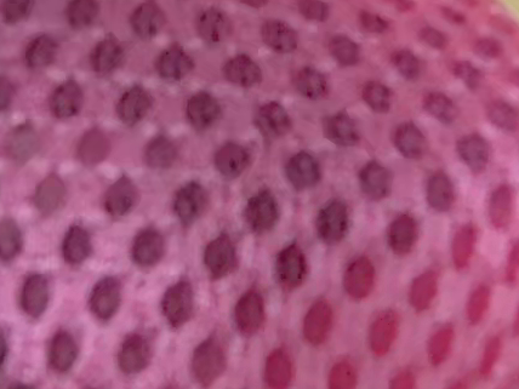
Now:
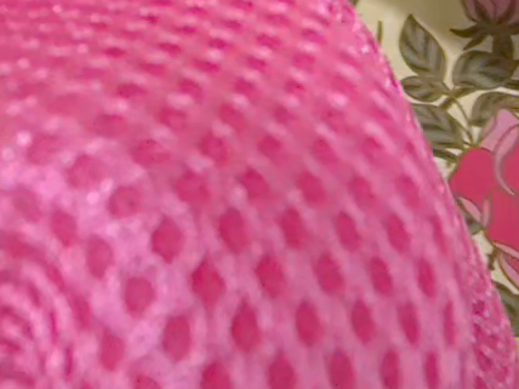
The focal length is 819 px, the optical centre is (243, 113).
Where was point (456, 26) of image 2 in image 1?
out of view
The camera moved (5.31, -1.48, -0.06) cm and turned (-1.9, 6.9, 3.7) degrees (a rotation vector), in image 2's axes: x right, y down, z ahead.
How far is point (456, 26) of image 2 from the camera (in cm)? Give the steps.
In image 1: out of view, so can't triangulate
Estimated depth ≈ 49.3 cm
